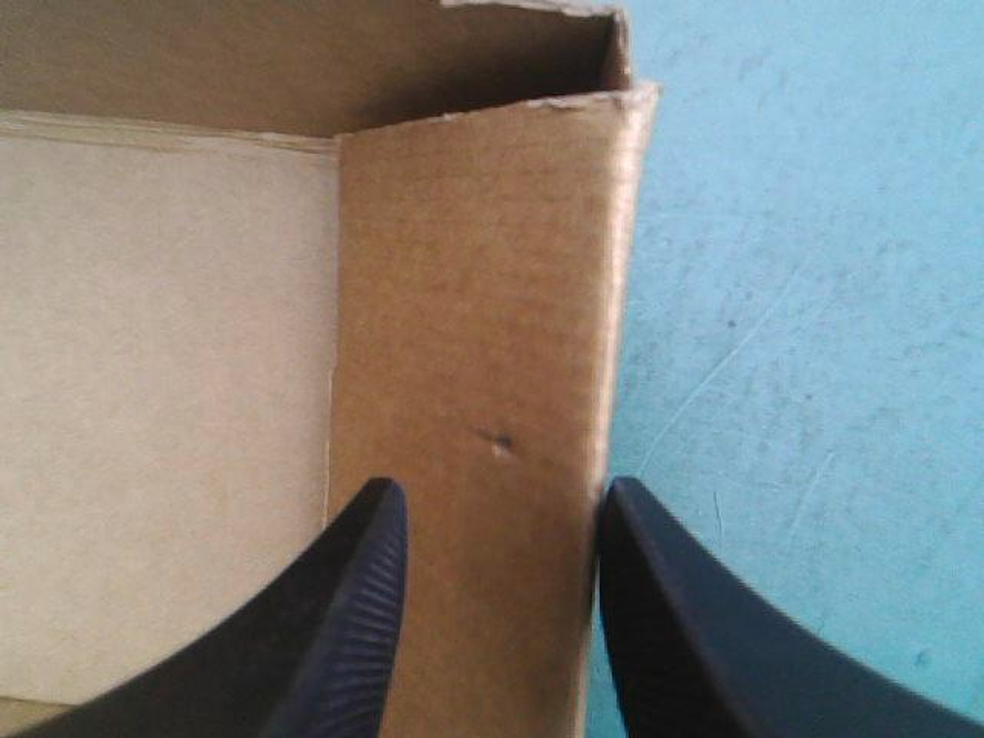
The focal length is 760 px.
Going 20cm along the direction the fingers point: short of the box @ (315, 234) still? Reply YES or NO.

NO

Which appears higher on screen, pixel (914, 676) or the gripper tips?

In the image, the gripper tips appear higher than pixel (914, 676).

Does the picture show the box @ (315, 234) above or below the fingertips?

The box @ (315, 234) appears above the fingertips in the picture.

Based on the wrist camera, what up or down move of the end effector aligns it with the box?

2.2cm up relative to the gripper axis.

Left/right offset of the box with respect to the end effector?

5.2cm left, approximately.

